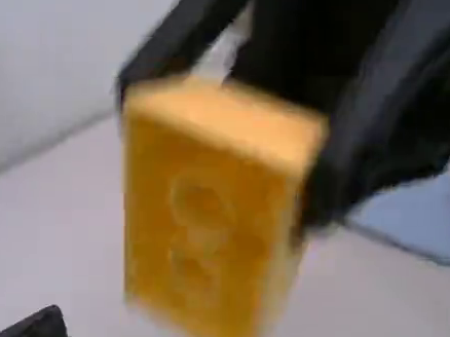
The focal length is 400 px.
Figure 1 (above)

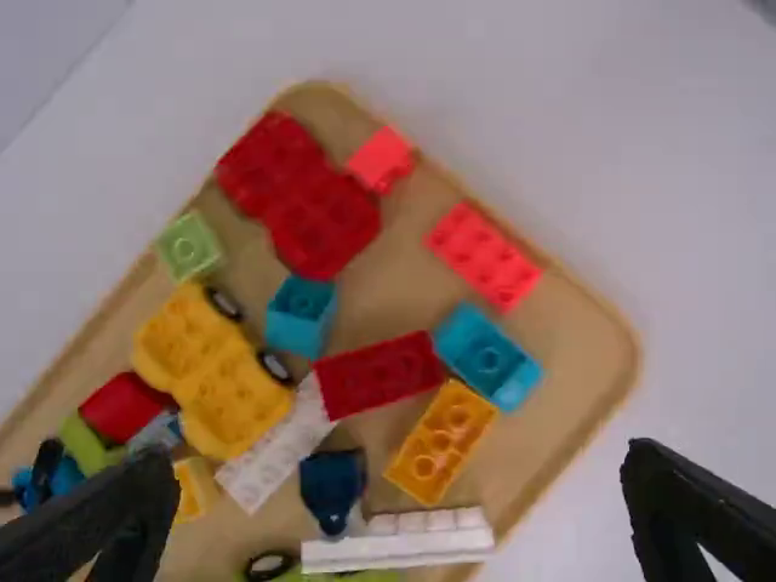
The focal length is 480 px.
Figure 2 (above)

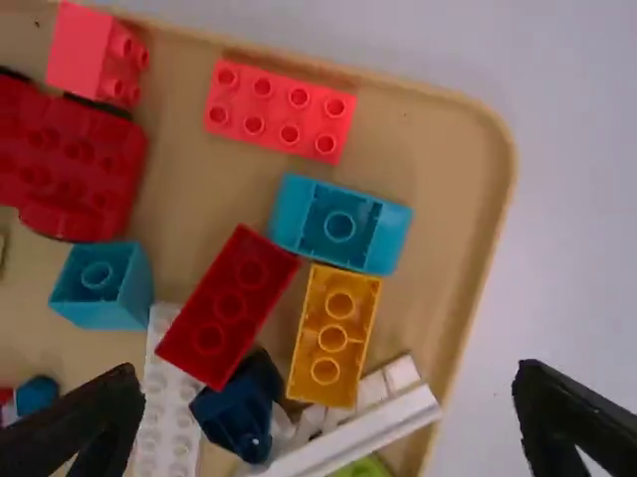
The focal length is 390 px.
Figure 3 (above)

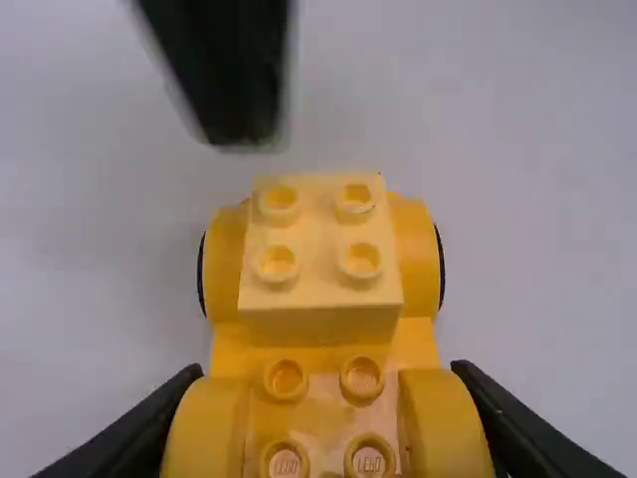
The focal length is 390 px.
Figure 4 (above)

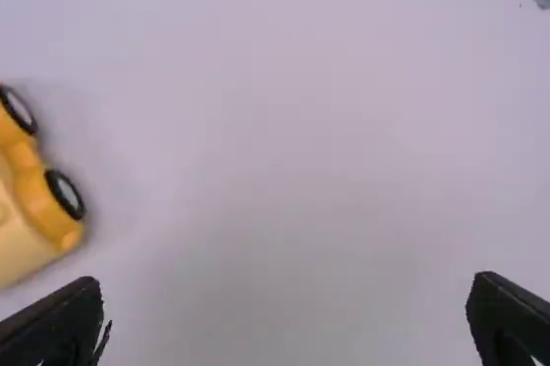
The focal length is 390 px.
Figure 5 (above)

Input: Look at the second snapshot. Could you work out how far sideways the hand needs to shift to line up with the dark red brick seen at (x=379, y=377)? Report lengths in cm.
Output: 1.1 left
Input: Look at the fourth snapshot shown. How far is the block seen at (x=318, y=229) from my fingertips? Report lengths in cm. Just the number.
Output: 3.9
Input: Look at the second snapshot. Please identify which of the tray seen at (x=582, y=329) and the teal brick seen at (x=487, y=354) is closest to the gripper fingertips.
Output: teal brick
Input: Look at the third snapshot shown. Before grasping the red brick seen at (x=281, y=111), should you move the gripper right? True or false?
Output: False
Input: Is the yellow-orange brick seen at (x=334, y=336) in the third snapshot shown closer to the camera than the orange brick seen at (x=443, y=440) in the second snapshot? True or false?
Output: True
